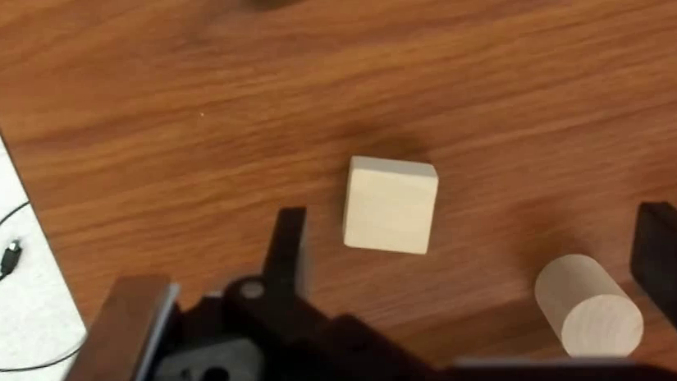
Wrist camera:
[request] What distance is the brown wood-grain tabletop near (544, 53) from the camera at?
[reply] 20.9 centimeters
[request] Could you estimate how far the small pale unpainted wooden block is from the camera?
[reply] 20.6 centimeters
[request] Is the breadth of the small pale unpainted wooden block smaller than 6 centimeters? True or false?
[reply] true
